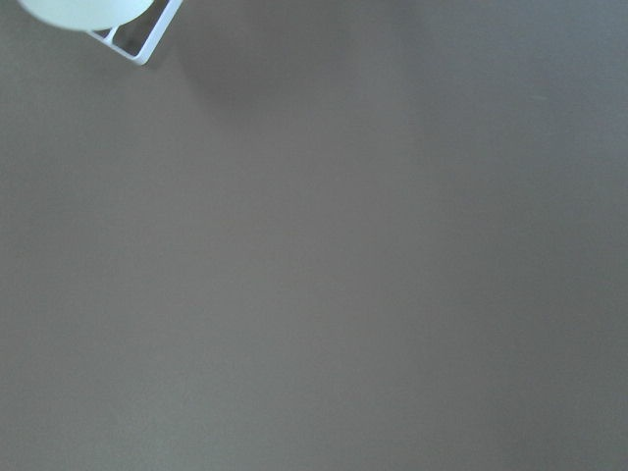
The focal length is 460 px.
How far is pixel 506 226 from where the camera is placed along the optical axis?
34.7 centimetres

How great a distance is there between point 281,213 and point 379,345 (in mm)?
126

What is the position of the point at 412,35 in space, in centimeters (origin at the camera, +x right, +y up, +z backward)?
(7.4, 15.2, -34.2)

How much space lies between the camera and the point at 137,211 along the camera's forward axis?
0.348 meters

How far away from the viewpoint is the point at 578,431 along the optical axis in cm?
35.2

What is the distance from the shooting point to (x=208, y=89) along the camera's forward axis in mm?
345

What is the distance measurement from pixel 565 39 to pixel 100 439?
0.469 meters

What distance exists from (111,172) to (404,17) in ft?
0.821

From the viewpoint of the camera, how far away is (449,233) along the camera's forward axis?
1.139 feet

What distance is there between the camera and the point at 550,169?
0.345m

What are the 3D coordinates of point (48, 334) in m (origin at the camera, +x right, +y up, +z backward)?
(-0.206, -0.074, -0.353)

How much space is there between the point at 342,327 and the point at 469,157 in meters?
0.161

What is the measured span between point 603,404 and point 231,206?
32.6cm

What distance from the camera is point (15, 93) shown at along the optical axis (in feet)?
1.134

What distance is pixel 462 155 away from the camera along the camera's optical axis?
0.345m

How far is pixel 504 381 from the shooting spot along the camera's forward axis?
351 millimetres

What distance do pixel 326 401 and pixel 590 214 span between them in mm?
247

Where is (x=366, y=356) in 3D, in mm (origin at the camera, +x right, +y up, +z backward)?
(40, -91, -351)
